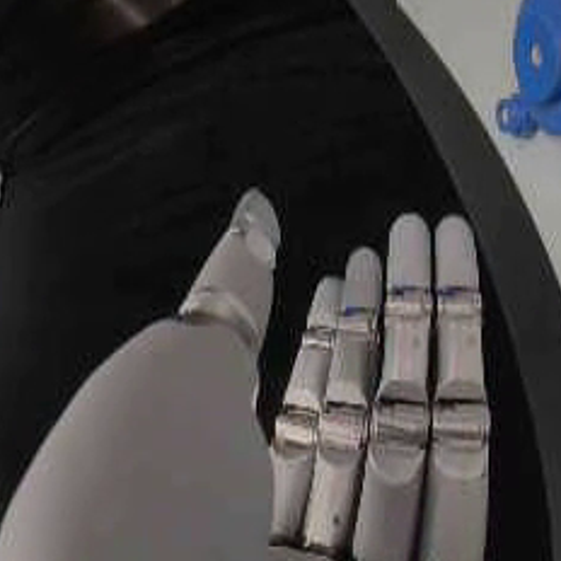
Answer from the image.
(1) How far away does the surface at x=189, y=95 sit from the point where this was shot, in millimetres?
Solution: 1133 millimetres.
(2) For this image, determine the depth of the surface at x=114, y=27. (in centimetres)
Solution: 111.7 centimetres.
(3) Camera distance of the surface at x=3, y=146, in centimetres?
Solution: 129.7 centimetres.
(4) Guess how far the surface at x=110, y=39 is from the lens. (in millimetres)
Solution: 1146 millimetres.
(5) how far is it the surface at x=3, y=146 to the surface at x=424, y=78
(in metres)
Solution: 1.902 metres.
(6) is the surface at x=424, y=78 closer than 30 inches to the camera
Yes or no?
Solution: Yes.
